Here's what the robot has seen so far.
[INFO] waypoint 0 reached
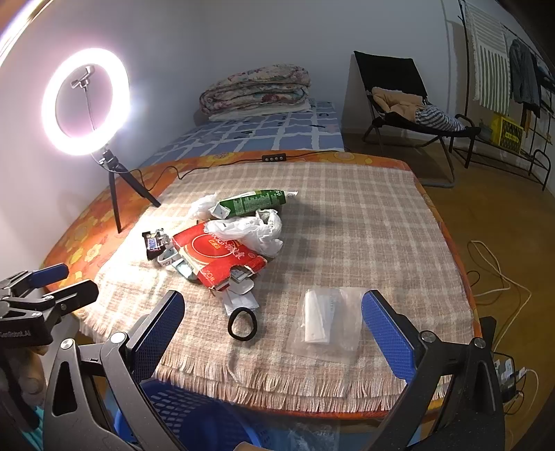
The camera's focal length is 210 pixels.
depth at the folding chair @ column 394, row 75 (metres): 1.055
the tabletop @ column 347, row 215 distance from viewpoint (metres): 0.369
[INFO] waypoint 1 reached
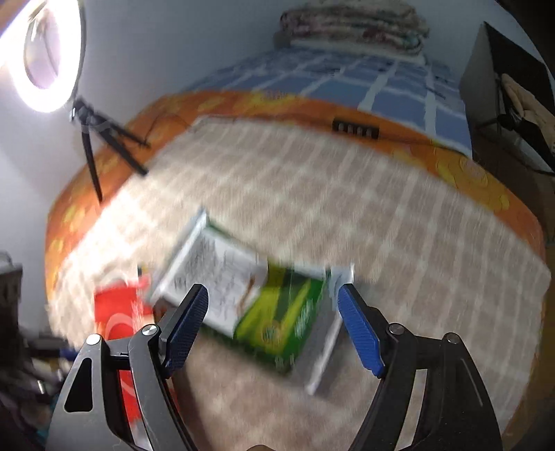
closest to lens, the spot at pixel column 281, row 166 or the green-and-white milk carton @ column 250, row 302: green-and-white milk carton @ column 250, row 302
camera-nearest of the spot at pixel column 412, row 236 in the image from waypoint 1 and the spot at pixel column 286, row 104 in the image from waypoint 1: spot at pixel column 412, row 236 in the image from waypoint 1
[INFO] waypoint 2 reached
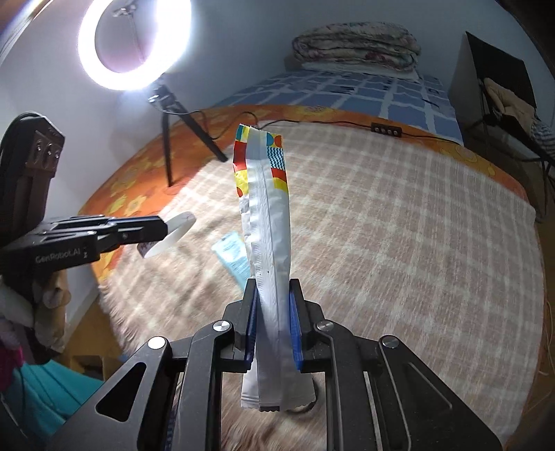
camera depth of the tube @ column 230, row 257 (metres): 0.246
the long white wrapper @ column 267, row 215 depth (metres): 0.126
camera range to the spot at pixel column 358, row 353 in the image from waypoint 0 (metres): 0.199
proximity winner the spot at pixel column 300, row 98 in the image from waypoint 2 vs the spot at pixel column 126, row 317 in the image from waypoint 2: spot at pixel column 126, row 317 in the image from waypoint 2
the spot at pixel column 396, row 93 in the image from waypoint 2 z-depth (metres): 0.591
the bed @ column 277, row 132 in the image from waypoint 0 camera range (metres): 0.870
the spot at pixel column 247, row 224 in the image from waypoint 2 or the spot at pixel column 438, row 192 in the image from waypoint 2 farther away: spot at pixel column 438, row 192 in the image from waypoint 2
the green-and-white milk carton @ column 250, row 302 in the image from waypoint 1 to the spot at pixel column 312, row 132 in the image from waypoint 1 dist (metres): 0.225
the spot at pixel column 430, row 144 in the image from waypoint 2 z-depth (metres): 0.326
